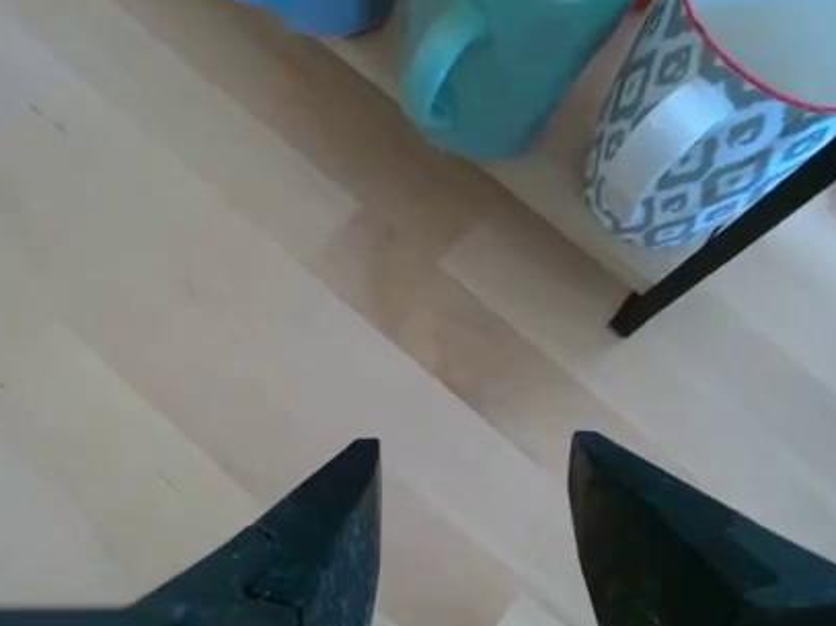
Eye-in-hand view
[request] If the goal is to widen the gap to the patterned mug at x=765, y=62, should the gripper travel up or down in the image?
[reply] down
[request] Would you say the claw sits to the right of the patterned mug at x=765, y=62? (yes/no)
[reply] no
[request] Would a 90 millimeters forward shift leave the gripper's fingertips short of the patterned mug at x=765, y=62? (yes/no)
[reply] yes
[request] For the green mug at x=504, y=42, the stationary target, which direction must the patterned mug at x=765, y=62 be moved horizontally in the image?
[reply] left
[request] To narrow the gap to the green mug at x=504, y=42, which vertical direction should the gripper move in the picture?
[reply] up
